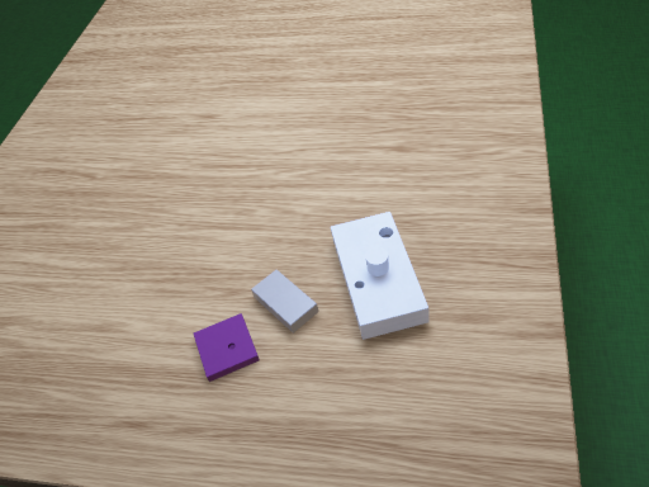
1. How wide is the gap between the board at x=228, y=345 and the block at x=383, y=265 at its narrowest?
11 cm
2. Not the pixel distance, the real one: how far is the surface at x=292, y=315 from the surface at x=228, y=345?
8 cm
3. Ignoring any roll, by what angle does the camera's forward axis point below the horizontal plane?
49 deg
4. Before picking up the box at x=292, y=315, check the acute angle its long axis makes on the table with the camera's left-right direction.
48 deg
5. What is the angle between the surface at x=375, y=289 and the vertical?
90 deg
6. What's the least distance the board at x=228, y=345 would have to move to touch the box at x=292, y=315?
3 cm
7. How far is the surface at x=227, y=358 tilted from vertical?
90 deg
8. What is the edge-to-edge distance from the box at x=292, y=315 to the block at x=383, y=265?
4 cm
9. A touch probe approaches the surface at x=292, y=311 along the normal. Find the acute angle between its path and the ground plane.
90 deg
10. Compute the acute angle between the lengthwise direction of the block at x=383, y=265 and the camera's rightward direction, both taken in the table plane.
78 deg
